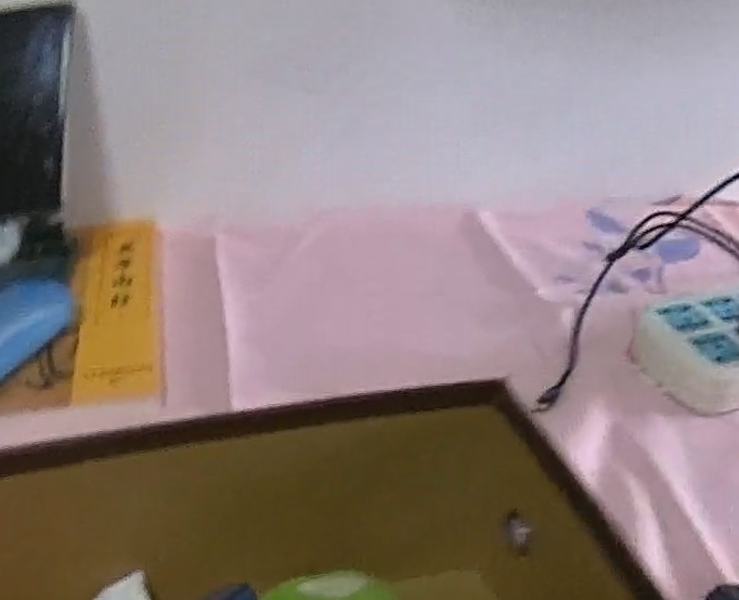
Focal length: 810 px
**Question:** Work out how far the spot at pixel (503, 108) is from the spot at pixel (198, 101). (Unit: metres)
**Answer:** Somewhere around 0.263 m.

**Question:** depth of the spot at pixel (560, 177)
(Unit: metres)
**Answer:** It's roughly 0.744 m from the lens.

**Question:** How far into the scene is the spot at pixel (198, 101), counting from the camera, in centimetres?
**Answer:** Close to 63.7 cm.

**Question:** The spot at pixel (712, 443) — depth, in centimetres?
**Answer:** That's 45.8 cm.

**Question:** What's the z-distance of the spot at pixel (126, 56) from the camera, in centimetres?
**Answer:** 60.5 cm.

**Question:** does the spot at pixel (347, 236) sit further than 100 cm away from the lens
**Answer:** No.

